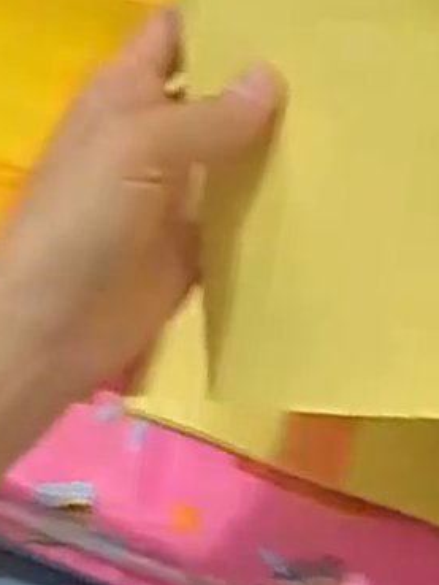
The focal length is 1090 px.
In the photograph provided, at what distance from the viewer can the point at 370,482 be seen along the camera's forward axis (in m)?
0.482

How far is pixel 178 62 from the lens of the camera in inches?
13.62

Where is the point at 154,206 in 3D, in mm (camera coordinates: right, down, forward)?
(-19, -24, 309)

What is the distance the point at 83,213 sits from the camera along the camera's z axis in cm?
29.7

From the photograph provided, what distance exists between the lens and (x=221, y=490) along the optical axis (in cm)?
48.0

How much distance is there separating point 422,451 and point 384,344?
189 millimetres

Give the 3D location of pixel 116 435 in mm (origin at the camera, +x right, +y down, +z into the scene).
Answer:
(-47, 65, 498)

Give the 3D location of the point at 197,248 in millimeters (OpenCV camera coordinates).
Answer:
(-7, -14, 349)

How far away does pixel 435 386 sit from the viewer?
0.974 feet

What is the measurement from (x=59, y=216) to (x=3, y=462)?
7.8cm

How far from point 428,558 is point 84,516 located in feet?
0.490

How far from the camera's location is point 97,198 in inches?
11.74

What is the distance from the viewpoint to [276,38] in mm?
317

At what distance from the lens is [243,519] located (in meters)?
0.476

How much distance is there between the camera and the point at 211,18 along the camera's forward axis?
334 mm
